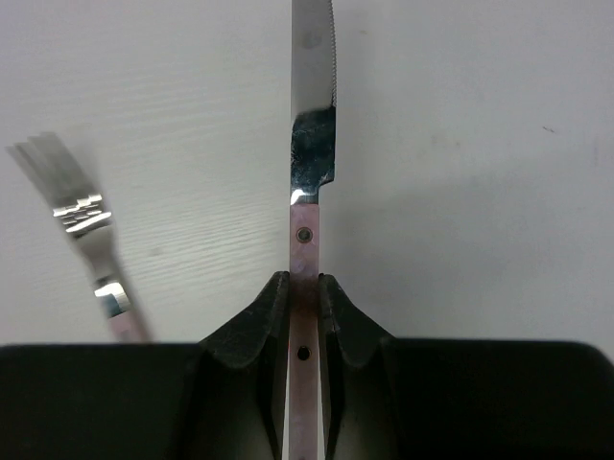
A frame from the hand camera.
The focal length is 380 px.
- Where along the depth axis is the fork @ (86, 249), counting from the camera?
[A] 7.8 inches [B] 18.7 inches [C] 5.0 inches [D] 12.1 inches
- A
- Where along the depth axis is the knife @ (312, 163), counting from the camera?
[A] 11.6 inches [B] 5.4 inches
- B
- Compared with the surface at (612, 288), is the surface at (297, 272) closer to the camera?
[A] Yes [B] No
- A
- Using depth, how far is the fork @ (86, 249) from the knife @ (312, 163)?
[A] 5.4 inches [B] 3.7 inches [C] 7.9 inches
- A
- From the viewpoint of this shot, is the surface at (199, 99) under 18 inches away?
[A] Yes [B] No
- A
